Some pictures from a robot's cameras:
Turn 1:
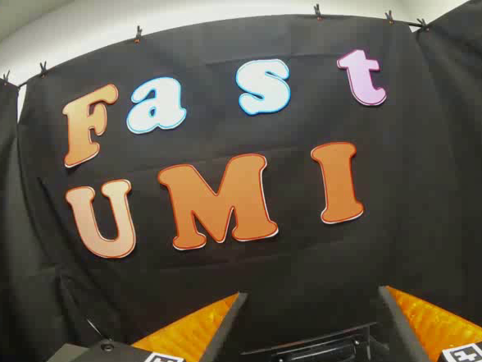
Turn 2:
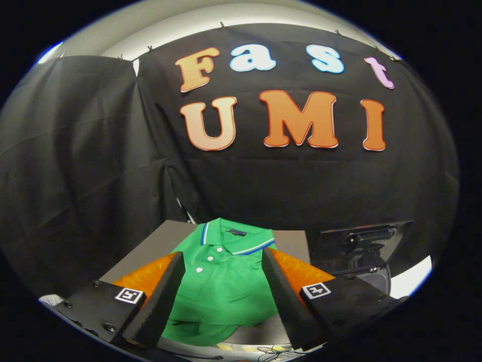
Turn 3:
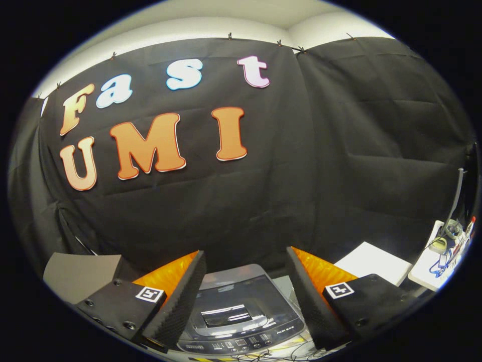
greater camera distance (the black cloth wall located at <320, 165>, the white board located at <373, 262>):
the black cloth wall
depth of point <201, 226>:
83 centimetres
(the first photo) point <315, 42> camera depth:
96 centimetres
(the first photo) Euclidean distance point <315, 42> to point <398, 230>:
93 centimetres
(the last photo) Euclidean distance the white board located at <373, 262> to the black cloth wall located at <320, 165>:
69 centimetres
